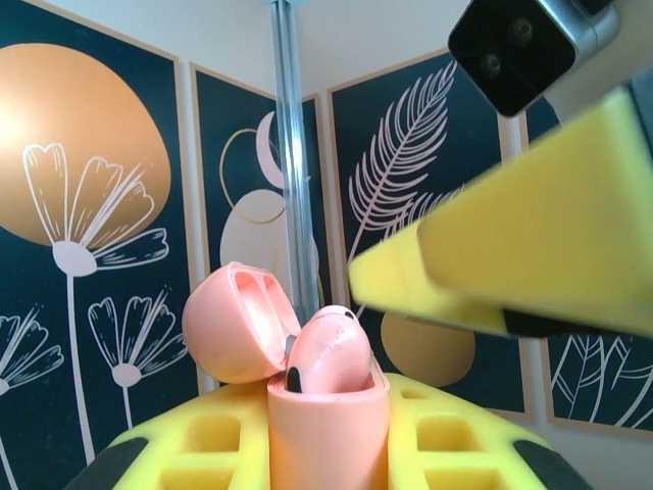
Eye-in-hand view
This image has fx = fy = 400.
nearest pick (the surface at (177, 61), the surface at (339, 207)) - The surface at (177, 61)
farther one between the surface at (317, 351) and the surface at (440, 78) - The surface at (440, 78)
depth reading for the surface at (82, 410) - 49.8 centimeters
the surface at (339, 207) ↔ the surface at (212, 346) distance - 75.7 centimeters
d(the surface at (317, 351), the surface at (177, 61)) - 71.2 centimeters
